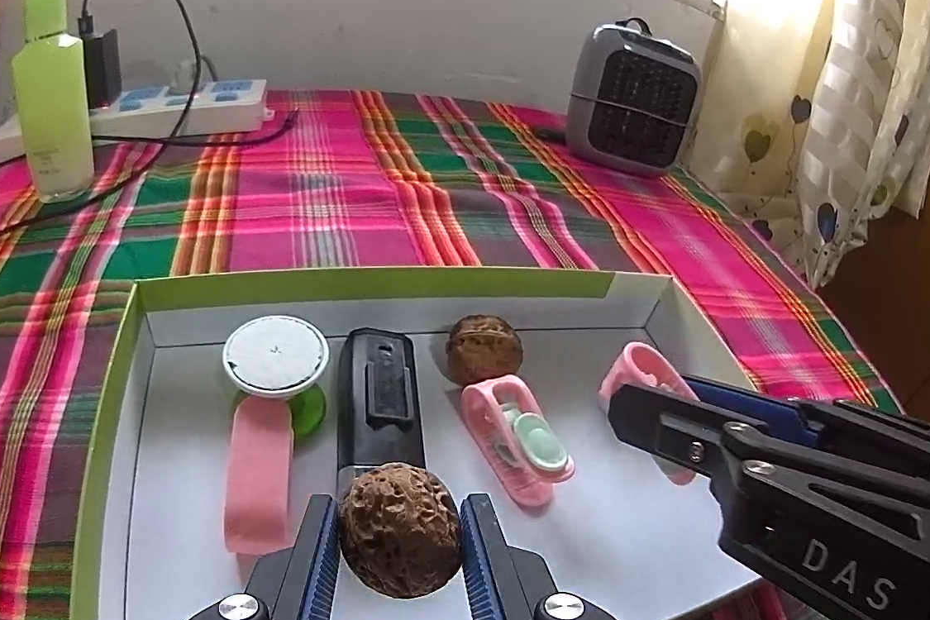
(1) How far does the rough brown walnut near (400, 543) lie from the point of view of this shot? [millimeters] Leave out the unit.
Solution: 104
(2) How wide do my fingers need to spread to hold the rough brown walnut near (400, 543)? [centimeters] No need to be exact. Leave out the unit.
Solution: 3
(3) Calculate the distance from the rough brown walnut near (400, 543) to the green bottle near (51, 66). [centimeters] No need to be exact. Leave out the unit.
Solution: 33
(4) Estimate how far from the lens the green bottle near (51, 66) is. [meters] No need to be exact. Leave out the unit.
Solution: 0.21
